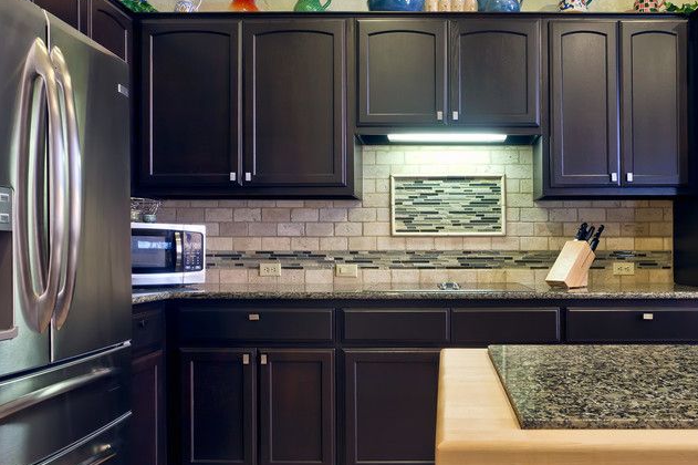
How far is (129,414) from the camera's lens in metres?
2.16

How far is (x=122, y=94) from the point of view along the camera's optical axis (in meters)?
2.10

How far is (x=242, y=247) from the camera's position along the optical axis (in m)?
3.40

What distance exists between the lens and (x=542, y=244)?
323 cm

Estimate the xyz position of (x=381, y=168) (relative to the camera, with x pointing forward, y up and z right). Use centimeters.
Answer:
(334, 35, 19)

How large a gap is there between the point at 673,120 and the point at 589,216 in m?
0.65

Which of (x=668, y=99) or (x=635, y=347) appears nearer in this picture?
(x=635, y=347)

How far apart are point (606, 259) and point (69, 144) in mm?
2662

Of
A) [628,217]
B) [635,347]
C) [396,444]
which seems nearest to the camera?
[635,347]

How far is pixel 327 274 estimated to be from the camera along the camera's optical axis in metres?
3.35

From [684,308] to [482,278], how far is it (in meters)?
1.05

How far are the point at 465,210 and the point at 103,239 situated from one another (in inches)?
76.6

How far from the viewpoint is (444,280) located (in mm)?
3271

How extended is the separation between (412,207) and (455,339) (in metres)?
0.92

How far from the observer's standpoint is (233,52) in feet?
10.0

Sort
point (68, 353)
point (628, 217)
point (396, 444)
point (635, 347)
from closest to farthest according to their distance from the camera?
1. point (635, 347)
2. point (68, 353)
3. point (396, 444)
4. point (628, 217)

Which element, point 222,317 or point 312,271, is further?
point 312,271

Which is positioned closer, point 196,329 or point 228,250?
point 196,329

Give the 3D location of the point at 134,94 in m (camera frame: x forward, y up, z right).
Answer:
(3.10, 0.68, -1.06)

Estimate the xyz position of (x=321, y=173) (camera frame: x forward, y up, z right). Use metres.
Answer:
(3.00, 0.29, -0.13)

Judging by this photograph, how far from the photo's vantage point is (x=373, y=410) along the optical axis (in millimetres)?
2670

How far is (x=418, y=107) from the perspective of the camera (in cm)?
295

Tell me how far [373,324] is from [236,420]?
0.76 m
